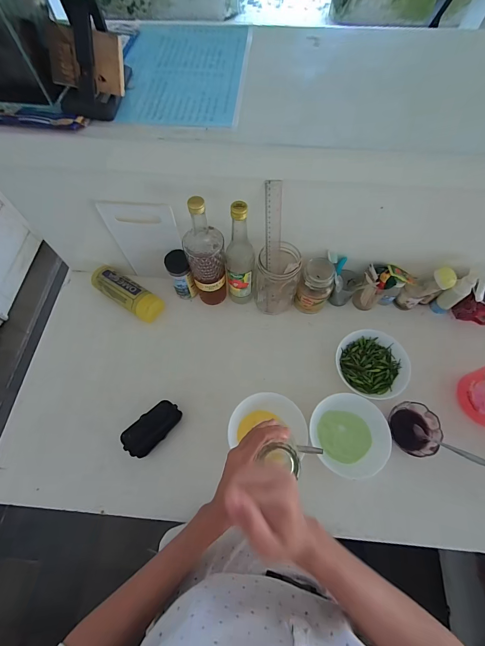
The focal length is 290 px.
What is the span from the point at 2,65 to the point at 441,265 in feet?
2.573

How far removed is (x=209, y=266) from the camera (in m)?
0.568

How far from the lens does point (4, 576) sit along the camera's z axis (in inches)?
42.23

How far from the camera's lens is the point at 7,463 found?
0.566 m

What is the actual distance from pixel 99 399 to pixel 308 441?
426mm

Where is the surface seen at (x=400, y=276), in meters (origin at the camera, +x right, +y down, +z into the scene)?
(0.330, -0.098, 0.615)

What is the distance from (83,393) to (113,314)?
0.611ft

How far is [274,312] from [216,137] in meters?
0.376

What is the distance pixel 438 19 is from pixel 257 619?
9.430ft

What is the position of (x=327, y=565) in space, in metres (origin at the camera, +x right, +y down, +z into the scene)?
(0.075, 0.213, 0.258)

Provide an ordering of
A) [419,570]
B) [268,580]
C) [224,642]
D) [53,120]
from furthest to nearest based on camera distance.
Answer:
[419,570], [53,120], [268,580], [224,642]

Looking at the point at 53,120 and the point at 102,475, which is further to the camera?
the point at 102,475

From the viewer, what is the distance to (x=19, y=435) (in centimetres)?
58.3

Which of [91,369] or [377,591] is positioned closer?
[377,591]

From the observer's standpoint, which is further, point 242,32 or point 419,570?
point 419,570

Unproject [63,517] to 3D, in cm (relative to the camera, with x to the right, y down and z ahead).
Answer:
(-71.3, 77.3, 116.9)

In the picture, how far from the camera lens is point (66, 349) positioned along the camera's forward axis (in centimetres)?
66.7

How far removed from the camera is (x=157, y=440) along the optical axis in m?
0.555

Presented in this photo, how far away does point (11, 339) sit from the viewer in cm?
144.8

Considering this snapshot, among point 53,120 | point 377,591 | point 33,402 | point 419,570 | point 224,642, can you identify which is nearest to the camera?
point 224,642

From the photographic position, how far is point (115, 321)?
27.04 inches

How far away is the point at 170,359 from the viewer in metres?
0.646

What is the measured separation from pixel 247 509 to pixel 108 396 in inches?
19.05
